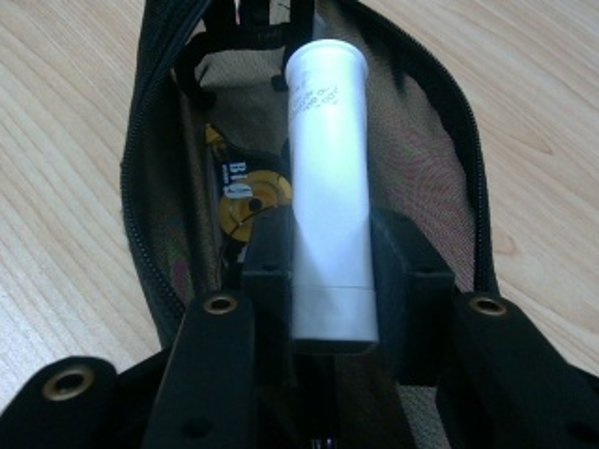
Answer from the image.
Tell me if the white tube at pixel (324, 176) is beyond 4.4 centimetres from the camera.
Yep.
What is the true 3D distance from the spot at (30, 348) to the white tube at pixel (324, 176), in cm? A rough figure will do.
~12 centimetres.
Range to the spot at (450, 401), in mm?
~72 millimetres.
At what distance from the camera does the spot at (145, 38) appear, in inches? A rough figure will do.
~5 inches.
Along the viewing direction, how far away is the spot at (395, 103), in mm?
~125 millimetres.
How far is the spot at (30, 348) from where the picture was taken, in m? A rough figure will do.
~0.14 metres.
